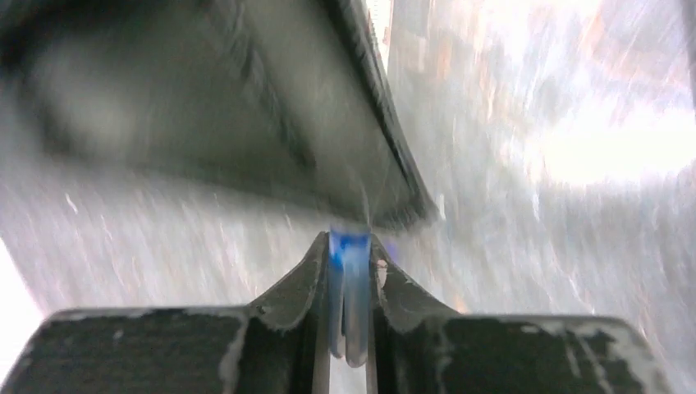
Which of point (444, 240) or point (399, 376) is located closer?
point (399, 376)

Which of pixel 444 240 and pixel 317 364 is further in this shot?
pixel 444 240

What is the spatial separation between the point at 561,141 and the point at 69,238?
0.51 m

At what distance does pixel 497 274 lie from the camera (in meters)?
0.27

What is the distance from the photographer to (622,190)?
0.771 feet

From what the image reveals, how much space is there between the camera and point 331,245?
13.4cm

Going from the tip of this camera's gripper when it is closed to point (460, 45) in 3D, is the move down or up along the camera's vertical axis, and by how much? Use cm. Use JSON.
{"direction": "up", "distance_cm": 12.5}

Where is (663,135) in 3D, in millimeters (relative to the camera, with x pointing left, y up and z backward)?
(-196, 39, -222)

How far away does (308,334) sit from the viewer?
0.06 meters

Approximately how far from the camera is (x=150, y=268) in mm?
381

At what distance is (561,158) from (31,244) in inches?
22.84

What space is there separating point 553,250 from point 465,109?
0.395ft

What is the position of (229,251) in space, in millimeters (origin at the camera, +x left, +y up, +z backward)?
(121, -52, -344)

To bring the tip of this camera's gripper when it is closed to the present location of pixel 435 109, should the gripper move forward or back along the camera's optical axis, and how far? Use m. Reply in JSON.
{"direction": "forward", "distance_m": 0.110}

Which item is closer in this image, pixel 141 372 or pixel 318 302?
pixel 141 372

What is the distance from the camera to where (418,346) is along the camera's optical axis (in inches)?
1.72

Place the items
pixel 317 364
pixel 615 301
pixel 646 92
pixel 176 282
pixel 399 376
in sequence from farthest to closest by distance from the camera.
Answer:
1. pixel 176 282
2. pixel 615 301
3. pixel 646 92
4. pixel 317 364
5. pixel 399 376

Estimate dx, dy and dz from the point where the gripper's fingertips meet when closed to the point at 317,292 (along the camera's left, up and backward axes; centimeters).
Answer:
(0.7, -0.5, 6.1)

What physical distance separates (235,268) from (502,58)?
0.29 metres

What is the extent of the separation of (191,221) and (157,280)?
3.53 inches

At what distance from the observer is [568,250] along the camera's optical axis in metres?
0.25

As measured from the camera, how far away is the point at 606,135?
0.757ft

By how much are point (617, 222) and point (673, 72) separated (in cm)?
9.8

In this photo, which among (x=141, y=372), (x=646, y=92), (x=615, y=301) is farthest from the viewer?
(x=615, y=301)

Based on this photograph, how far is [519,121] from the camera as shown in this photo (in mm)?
244

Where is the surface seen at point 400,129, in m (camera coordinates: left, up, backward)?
(-0.037, 0.054, -0.280)

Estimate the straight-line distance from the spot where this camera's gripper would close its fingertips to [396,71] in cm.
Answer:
16.2
